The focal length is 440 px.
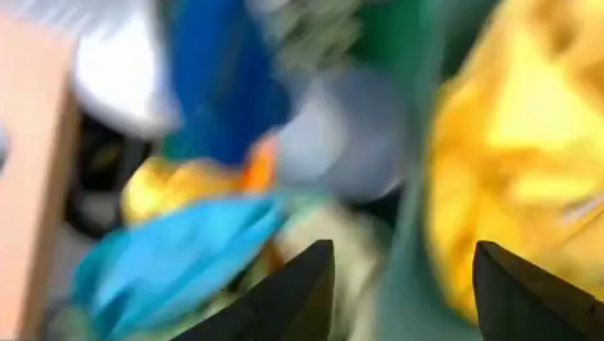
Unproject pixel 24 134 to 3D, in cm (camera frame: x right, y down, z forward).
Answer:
(-31.6, -4.1, 53.9)

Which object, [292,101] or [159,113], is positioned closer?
[292,101]

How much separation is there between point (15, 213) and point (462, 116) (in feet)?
1.673

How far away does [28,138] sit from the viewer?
537mm

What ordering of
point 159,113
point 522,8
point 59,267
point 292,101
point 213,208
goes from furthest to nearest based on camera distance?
1. point 59,267
2. point 159,113
3. point 213,208
4. point 522,8
5. point 292,101

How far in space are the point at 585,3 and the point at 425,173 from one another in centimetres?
14.3

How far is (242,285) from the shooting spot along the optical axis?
0.332m

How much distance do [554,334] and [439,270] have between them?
0.280 m

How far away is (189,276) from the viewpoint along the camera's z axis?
1.097ft

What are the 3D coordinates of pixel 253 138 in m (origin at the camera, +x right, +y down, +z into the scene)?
(-0.018, -0.013, 0.175)

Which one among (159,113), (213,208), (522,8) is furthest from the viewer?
(159,113)

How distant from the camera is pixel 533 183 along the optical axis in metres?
0.233

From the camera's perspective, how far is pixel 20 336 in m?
0.522

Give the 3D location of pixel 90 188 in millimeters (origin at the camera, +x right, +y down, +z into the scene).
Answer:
(-242, 21, 532)

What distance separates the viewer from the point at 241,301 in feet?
0.242

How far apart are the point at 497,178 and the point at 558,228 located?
54mm

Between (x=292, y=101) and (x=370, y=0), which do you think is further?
(x=370, y=0)

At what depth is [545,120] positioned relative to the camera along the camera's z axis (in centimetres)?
23.2

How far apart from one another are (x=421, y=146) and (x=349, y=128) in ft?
0.264

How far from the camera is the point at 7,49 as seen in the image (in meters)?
0.561

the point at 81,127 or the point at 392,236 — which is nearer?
the point at 392,236

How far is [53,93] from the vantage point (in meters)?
0.530

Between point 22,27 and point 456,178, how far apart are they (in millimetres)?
536
